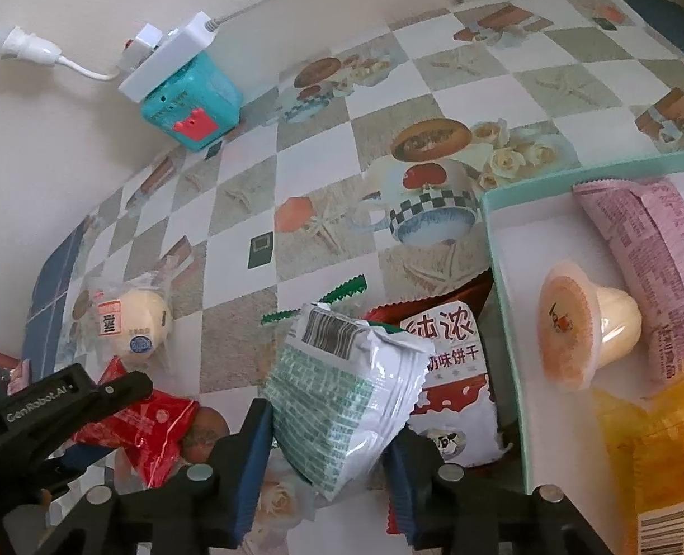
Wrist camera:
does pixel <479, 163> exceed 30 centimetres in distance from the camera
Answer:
No.
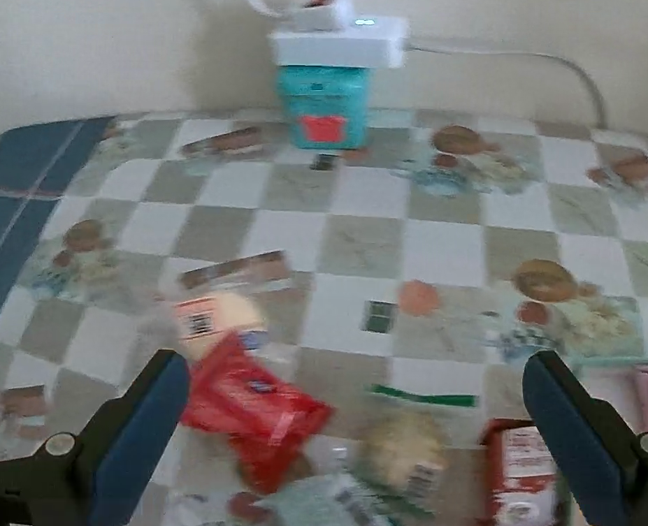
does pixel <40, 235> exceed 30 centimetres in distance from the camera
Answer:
Yes.
